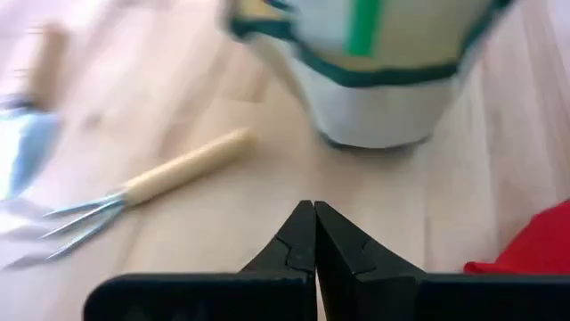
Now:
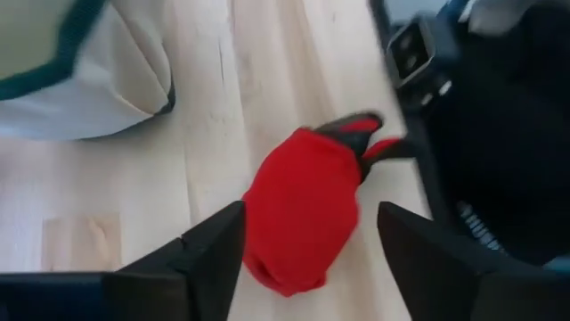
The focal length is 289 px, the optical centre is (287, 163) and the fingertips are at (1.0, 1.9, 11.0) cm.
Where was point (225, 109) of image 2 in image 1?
[470, 156]
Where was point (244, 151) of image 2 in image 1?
[488, 202]
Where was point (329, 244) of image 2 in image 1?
out of view
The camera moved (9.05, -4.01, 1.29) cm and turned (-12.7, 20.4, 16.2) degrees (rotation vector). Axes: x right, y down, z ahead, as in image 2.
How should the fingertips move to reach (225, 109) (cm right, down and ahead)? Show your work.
Same point in image 1: (470, 156)
Lens distortion: small
Corrected for the turn = (470, 156) rotated by (12.7, -20.4, -16.2) degrees = (337, 63)
Disparity in x = 337 - 225 = 112 px
Pixels from centre = 337 - 287 = 50 px
Depth = (focal length * move right - pixels from centre * move ahead) / disparity = (289 * 9.05 - 50 * 1.29) / 112 = (2615.45 - 64.5) / 112 = 2550.95 / 112 = 22.8 cm
Right of the camera = (x - centre x) * depth / focal length = (225 - 287) * 22.8 / 289 = -4.9 cm
Down from the camera = (y - centre y) * depth / focal length = (109 - 163) * 22.8 / 289 = -4.3 cm
Offset = (right, down, depth) - fingertips = (-4.9, -4.3, 22.8) - (1.0, 1.9, 11.0) = (-5.9, -6.2, 11.8) cm
Between the fingers? no
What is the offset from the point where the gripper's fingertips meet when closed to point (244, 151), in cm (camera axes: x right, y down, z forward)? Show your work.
Same point in image 1: (488, 202)
Lens distortion: small
Corrected for the turn = (488, 202) rotated by (12.7, -20.4, -16.2) degrees = (358, 101)
Disparity in x = 358 - 244 = 114 px
Pixels from centre = 358 - 287 = 71 px
Depth = (focal length * move right - pixels from centre * move ahead) / disparity = (289 * 9.05 - 71 * 1.29) / 114 = (2615.45 - 91.59) / 114 = 2523.86 / 114 = 22.1 cm
Right of the camera = (x - centre x) * depth / focal length = (244 - 287) * 22.1 / 289 = -3.3 cm
Down from the camera = (y - centre y) * depth / focal length = (151 - 163) * 22.1 / 289 = -0.9 cm
Offset = (right, down, depth) - fingertips = (-3.3, -0.9, 22.1) - (1.0, 1.9, 11.0) = (-4.3, -2.8, 11.1) cm
Between the fingers? no
